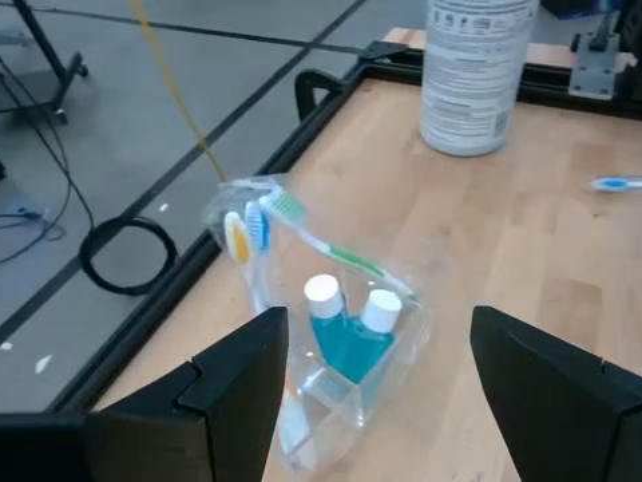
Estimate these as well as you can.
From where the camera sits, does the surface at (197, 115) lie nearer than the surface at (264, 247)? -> No
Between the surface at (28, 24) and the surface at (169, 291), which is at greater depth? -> The surface at (28, 24)
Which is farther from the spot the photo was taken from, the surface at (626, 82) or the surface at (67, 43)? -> The surface at (67, 43)
